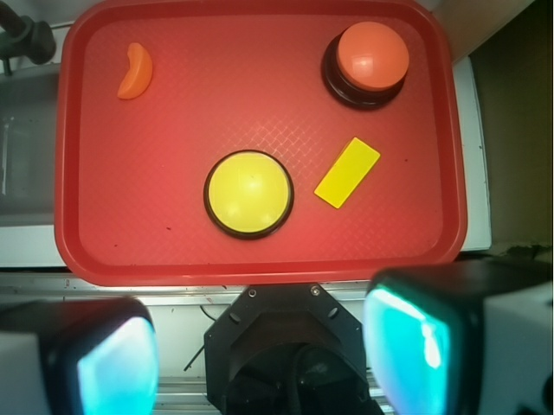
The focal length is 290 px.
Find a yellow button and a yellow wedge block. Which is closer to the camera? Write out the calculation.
Yellow button: at (248, 193), depth: about 27.6 cm
Yellow wedge block: at (348, 172), depth: about 30.9 cm
Depths: 27.6 < 30.9
Answer: yellow button
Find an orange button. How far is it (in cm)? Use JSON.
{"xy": [372, 54], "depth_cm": 28.1}
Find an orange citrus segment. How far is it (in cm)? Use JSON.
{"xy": [136, 72], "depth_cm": 31.0}
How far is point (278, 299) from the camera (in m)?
0.286
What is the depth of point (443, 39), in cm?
31.1
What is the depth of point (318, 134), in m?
0.317
